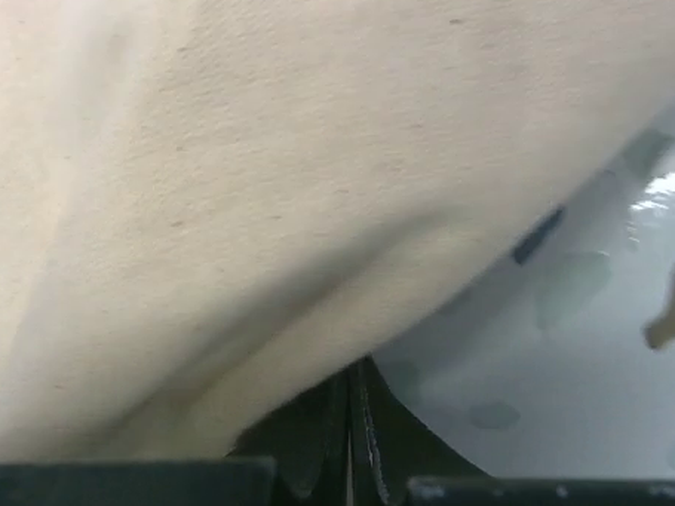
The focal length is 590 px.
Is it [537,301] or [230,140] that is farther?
[537,301]

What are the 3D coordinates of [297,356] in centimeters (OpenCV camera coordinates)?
(-0.6, 1.7, 9.2)

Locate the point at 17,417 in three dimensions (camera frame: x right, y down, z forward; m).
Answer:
(-0.049, 0.025, 0.089)

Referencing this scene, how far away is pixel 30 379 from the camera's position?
87mm

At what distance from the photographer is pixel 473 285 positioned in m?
0.139

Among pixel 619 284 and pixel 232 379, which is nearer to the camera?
pixel 232 379

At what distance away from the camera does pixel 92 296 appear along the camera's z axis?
80 millimetres

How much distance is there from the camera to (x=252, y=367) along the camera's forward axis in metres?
0.092

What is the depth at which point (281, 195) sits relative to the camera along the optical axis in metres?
0.077

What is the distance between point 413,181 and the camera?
0.079 m

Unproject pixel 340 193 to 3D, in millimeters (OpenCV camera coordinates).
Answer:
(0, -8, 78)

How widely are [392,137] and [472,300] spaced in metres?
0.070

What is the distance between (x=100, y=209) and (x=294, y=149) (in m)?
0.028

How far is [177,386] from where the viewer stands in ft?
0.292

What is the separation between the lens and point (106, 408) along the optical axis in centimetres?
8.6

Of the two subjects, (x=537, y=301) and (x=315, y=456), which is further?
(x=537, y=301)

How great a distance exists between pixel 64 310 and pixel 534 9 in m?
0.077

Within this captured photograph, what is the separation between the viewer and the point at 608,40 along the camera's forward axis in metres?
0.083

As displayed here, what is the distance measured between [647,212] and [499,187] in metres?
0.058

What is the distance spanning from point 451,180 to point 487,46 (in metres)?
0.019
